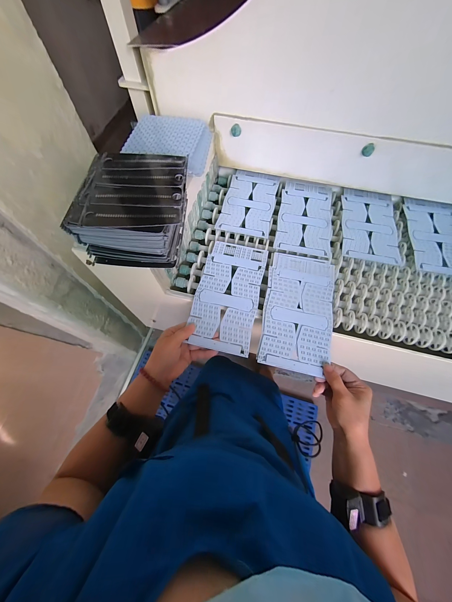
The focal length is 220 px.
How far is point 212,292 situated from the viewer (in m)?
0.453

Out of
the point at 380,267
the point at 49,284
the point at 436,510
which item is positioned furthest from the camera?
the point at 436,510

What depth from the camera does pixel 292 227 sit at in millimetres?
534

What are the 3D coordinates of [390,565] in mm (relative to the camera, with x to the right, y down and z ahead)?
(219, 354, 294)

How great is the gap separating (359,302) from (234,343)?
0.933ft

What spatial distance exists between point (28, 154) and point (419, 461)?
6.632 ft

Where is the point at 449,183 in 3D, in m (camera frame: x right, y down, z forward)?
(0.543, -0.286, 0.534)

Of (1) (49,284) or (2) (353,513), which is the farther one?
(1) (49,284)

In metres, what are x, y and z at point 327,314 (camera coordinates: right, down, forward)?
(0.200, 0.027, 0.435)

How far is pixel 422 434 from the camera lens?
1.207 metres

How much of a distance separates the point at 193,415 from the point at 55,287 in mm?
572

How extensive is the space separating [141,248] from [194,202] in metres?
0.222

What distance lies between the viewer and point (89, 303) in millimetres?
849

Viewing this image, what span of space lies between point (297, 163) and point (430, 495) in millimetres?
1691

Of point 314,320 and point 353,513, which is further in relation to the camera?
point 314,320

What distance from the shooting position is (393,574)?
291 millimetres

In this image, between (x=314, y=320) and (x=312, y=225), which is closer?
(x=314, y=320)

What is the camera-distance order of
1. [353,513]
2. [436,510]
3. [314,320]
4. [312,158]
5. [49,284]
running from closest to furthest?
[353,513]
[314,320]
[312,158]
[49,284]
[436,510]

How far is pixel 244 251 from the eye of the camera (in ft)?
1.634

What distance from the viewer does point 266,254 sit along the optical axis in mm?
497

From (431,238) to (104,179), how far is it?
709mm

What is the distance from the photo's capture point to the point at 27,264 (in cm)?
57.5

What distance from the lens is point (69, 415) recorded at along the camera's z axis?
1302 mm
